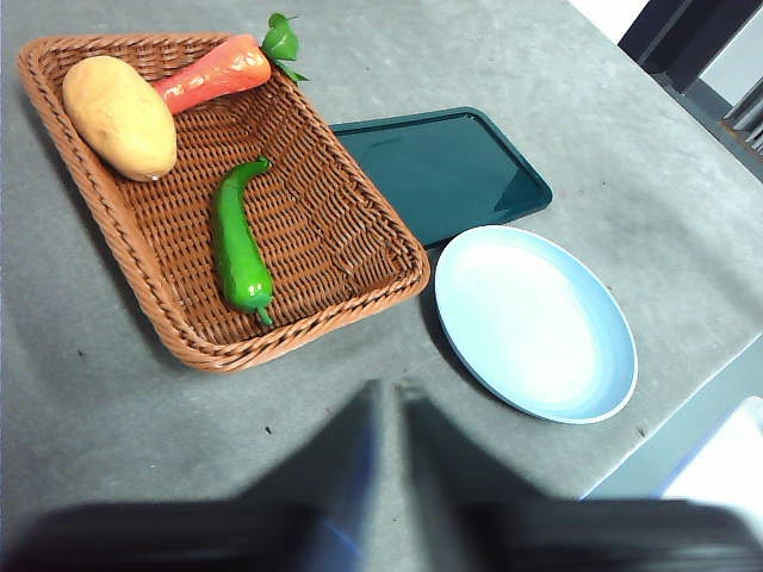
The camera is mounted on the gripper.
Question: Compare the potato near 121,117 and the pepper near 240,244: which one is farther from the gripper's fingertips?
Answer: The potato.

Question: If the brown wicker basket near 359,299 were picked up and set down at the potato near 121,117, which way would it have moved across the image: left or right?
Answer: Left.

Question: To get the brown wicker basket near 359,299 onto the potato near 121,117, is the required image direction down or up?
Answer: Up.

